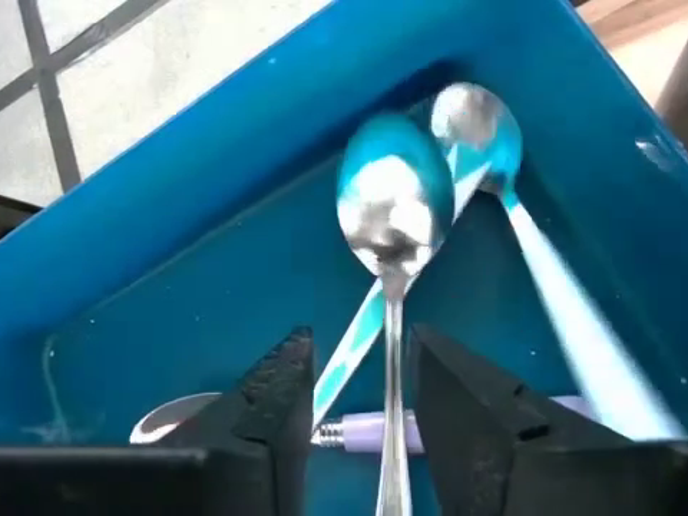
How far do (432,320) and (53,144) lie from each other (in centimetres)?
155.0

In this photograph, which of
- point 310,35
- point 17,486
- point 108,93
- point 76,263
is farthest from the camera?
point 108,93

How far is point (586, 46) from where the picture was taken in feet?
0.381

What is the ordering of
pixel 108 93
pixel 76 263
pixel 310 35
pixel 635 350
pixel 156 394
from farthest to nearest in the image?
pixel 108 93 > pixel 156 394 > pixel 76 263 > pixel 635 350 > pixel 310 35

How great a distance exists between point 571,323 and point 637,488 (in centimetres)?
12.8

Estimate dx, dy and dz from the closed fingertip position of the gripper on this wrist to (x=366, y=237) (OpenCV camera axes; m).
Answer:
(0.003, -0.026, 0.031)

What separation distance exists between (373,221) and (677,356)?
0.103 metres

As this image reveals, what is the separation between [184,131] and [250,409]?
10.4cm

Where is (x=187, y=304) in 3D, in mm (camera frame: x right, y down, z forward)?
(-69, 20, 200)

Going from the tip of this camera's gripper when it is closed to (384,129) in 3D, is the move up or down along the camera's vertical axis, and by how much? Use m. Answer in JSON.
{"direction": "up", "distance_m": 0.060}

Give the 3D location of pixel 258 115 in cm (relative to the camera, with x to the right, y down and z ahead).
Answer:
(-2.8, -4.7, 15.1)

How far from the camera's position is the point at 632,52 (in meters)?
0.166

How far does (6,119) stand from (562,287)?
70.34 inches

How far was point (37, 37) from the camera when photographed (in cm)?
144.9

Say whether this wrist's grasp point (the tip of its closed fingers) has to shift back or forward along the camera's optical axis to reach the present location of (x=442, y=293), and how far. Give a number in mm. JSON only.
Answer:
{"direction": "forward", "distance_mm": 63}

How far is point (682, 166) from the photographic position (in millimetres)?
107

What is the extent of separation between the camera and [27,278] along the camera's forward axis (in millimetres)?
169

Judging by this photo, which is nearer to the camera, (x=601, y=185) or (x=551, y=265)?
(x=601, y=185)

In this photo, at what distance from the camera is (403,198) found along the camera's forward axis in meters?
0.138

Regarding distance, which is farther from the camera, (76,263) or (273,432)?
(76,263)

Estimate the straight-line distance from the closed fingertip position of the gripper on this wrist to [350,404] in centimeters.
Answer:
7.4

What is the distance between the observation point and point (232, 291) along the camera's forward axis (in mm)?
196

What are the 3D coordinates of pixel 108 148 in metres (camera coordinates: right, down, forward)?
(-0.684, -0.318, 1.305)

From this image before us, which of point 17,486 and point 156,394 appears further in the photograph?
point 156,394

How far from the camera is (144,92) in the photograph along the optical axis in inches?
51.15

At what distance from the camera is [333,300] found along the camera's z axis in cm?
18.3

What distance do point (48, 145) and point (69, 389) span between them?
145.7 centimetres
